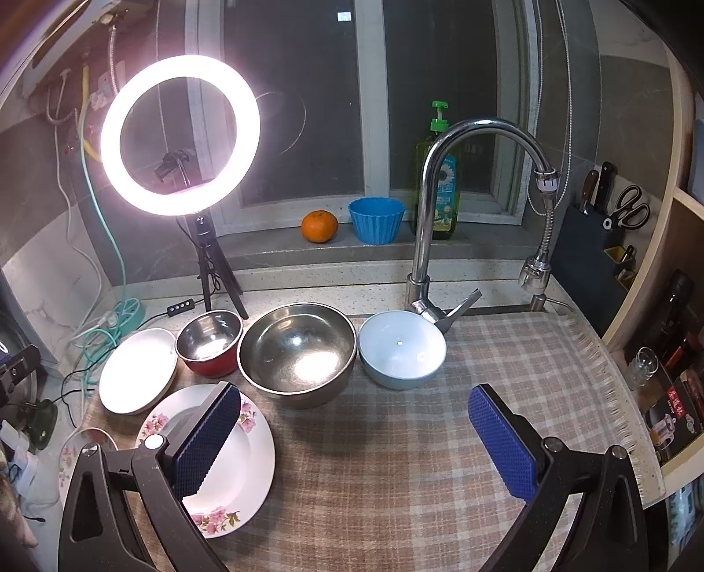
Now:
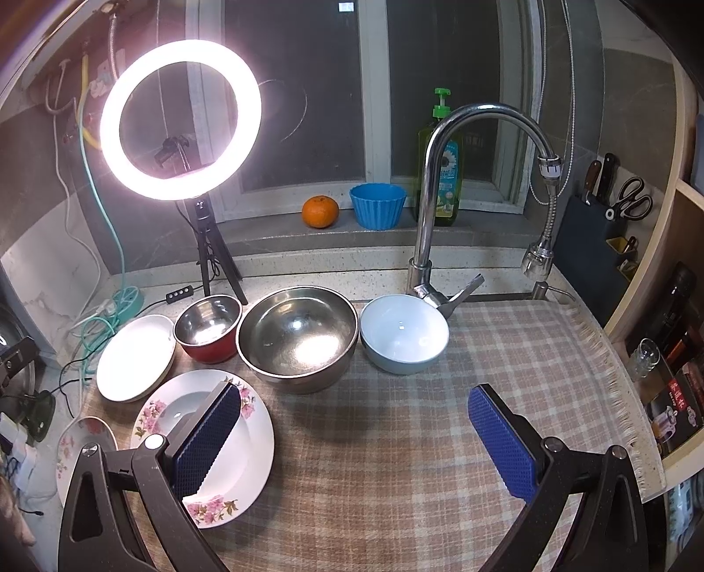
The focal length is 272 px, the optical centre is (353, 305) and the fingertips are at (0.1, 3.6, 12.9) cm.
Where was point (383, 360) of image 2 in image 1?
[381, 376]
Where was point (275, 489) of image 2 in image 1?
[275, 501]
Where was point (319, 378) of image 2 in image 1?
[318, 394]
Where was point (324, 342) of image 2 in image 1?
[323, 358]
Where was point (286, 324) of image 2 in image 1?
[285, 340]
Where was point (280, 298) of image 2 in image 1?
[280, 315]
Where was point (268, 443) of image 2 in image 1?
[269, 457]
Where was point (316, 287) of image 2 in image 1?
[314, 303]
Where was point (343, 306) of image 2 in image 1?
[342, 322]
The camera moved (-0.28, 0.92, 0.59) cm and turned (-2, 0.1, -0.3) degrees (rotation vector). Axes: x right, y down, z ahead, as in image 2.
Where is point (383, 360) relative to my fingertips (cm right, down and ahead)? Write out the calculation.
Same point in image 1: (381, 376)
Lens distortion: small
Corrected for the turn = (381, 376) rotated by (2, -0.1, 0.3) degrees = (380, 366)
Parallax in y = 366 − 360 = 6 px, too small to triangulate
Estimated depth ≈ 29.2 cm
Right of the camera = (x − centre x) × depth ÷ focal length = (383 − 353) × 29.2 ÷ 272 = 3.2 cm
Down from the camera = (y − centre y) × depth ÷ focal length = (360 − 305) × 29.2 ÷ 272 = 5.9 cm
Offset = (right, down, depth) − fingertips = (3.2, 5.9, 29.2) − (0.1, 3.6, 12.9) = (3.1, 2.3, 16.3) cm
Would the fingertips close on that exact spot? no
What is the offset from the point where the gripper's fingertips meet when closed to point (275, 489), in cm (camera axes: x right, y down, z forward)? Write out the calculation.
Same point in image 1: (275, 501)
Lens distortion: too large to triangulate
Estimated depth ≈ 23.0 cm
Right of the camera ≈ -8.3 cm
Down from the camera ≈ 19.3 cm
Offset = (right, down, depth) − fingertips = (-8.3, 19.3, 23.0) − (0.1, 3.6, 12.9) = (-8.4, 15.7, 10.1) cm
Would the fingertips close on that exact spot? no
